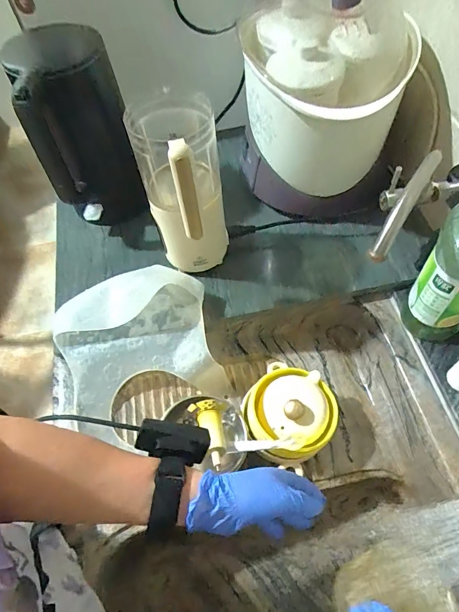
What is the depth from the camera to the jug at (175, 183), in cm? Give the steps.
Opposite edges: (161, 93), (213, 268)
True size parallel to the image plane ≈ 26.0 cm
Size in pixels = sqrt((213 - 161)^2 + (268 - 93)^2) = 183 px
Focal length ≈ 380 px
Depth = focal length * true size / size in pixels = 380 * 26.0 / 183 = 54.0 cm
